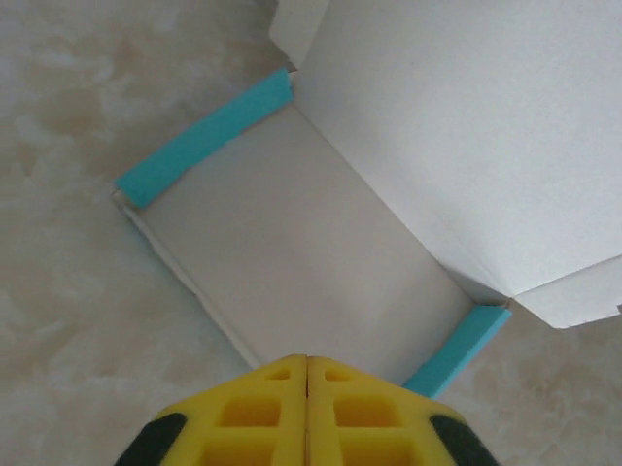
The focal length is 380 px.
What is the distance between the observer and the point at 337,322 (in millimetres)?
253

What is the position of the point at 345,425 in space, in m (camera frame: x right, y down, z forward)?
(0.008, 0.036, 0.072)

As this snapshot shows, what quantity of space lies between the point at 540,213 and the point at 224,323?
7.33 inches

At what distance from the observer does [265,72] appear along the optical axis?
0.30 m

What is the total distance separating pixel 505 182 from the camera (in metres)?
0.20

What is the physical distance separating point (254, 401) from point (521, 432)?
0.927ft

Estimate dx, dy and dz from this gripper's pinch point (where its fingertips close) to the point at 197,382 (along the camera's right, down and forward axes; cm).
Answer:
(-6.3, 5.0, 12.7)

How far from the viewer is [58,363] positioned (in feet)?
0.67

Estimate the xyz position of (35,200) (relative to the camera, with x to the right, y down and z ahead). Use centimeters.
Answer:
(-15.8, -2.1, 22.3)

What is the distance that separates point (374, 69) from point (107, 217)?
182mm

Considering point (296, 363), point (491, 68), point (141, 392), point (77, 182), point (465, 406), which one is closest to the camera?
point (296, 363)

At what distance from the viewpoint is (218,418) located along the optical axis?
6.5 centimetres

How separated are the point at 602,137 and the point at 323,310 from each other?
0.17 meters

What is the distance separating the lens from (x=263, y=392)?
72mm

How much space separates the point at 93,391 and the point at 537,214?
0.828 ft

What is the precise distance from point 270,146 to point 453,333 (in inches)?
7.30

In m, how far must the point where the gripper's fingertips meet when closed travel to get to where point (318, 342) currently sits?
0.16

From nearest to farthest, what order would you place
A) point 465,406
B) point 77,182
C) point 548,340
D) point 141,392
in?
point 141,392, point 77,182, point 465,406, point 548,340

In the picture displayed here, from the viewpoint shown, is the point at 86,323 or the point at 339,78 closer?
the point at 86,323

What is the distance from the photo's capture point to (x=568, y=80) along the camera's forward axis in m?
0.15

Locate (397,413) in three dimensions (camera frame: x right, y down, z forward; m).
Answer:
(0.016, 0.031, 0.066)

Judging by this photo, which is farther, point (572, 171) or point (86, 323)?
point (86, 323)

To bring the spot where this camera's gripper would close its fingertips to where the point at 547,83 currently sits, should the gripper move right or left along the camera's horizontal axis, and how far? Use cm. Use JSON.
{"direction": "right", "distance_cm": 9.8}

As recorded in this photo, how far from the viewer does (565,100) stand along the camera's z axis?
153 millimetres

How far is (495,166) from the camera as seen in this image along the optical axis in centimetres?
19.7

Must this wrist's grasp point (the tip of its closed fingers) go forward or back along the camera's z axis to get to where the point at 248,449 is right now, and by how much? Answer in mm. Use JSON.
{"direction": "back", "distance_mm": 35}

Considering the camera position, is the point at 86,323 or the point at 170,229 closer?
the point at 86,323
